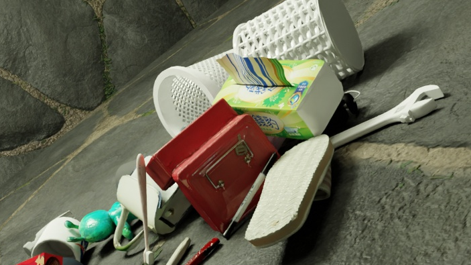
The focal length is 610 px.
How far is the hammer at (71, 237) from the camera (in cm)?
137.3
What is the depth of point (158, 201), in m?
1.059
